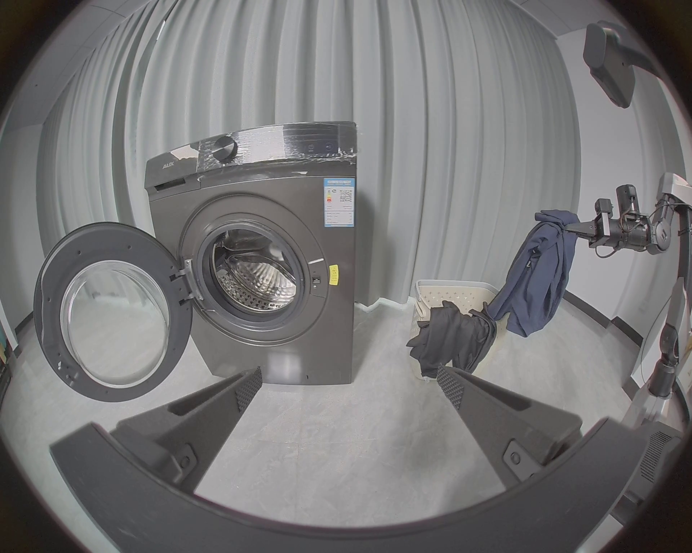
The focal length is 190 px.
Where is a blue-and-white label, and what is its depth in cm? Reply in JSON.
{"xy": [340, 190], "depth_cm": 39.3}
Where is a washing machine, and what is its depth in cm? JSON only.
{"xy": [248, 265], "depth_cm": 77.5}
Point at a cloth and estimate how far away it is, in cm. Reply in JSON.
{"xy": [455, 337], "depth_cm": 51.6}
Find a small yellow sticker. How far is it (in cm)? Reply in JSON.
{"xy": [332, 268], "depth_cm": 46.5}
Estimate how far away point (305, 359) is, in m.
0.593
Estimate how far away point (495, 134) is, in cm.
78.7
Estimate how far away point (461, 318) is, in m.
0.514
